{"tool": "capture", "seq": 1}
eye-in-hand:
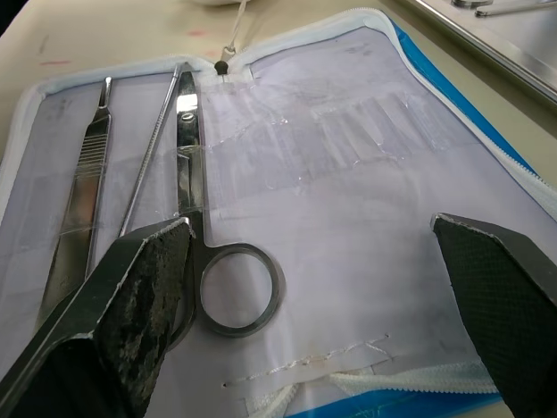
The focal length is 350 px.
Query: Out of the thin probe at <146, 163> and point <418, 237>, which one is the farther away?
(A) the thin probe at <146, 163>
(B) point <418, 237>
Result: (A) the thin probe at <146, 163>
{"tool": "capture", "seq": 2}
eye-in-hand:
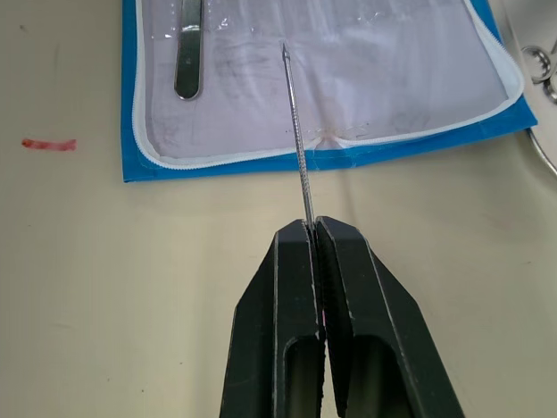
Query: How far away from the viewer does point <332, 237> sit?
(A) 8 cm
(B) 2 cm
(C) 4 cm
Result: (A) 8 cm
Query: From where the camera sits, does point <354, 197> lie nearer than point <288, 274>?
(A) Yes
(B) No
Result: (B) No
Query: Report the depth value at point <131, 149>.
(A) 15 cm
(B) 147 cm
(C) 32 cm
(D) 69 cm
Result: (A) 15 cm
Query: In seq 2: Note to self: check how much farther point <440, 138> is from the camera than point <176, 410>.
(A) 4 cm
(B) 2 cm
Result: (B) 2 cm
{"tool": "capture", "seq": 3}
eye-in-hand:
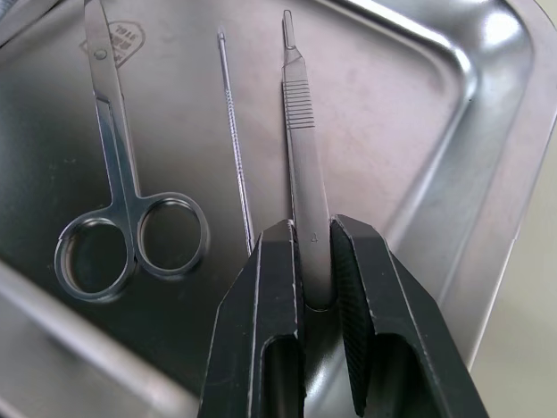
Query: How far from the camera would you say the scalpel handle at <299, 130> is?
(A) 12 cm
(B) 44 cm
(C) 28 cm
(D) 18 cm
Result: (A) 12 cm
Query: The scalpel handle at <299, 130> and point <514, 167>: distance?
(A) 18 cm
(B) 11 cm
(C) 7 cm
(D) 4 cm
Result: (C) 7 cm
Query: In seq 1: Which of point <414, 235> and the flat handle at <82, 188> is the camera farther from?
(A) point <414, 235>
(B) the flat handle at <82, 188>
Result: (B) the flat handle at <82, 188>
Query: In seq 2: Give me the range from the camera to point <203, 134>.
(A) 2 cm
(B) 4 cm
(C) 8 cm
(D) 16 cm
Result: (D) 16 cm
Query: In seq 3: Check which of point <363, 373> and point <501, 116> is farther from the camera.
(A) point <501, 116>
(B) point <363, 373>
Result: (A) point <501, 116>
